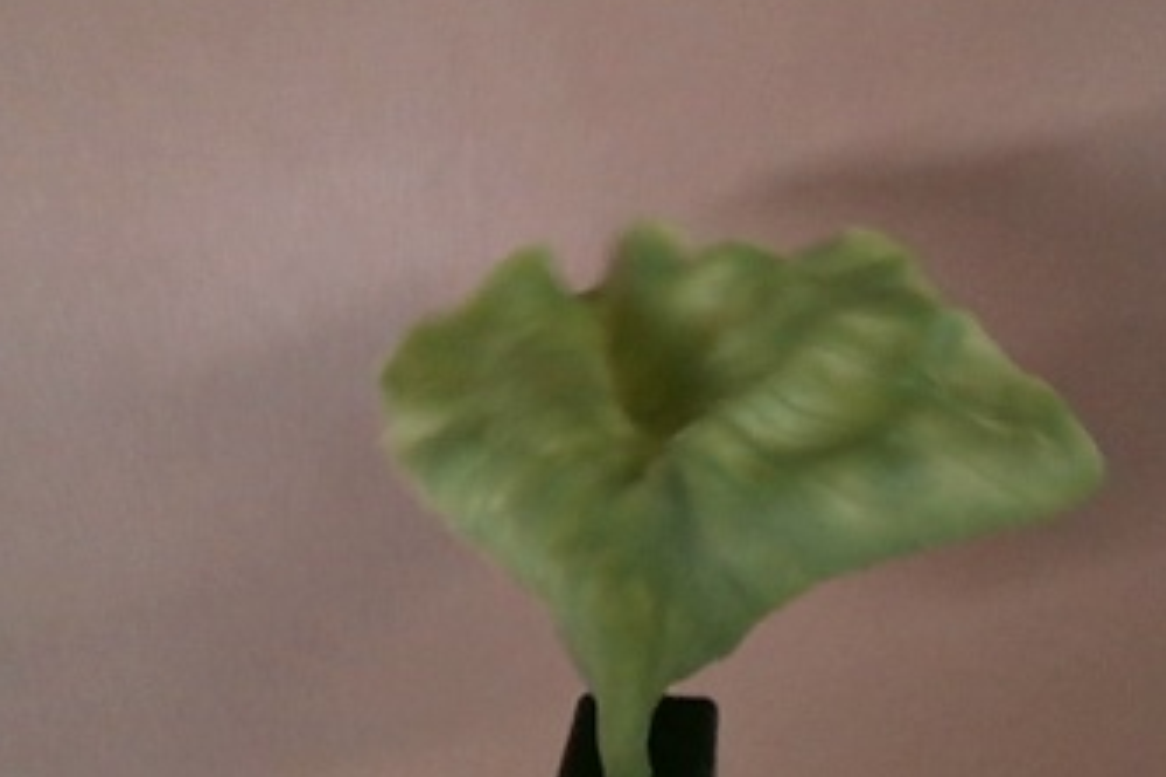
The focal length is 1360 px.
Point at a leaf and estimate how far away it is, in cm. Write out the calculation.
Position in the image: (723, 428)
Edge pixels: (524, 583), (923, 280)
Size in pixels = sqrt((923 - 524)**2 + (583 - 280)**2) = 501 px
Physical size ~ 6.4 cm
Distance from the camera = focal length * physical size / size in pixels = 1360 * 6.4 / 501 = 17.4 cm
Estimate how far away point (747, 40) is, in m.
0.288
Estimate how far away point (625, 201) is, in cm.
29.6
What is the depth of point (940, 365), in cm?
17.3
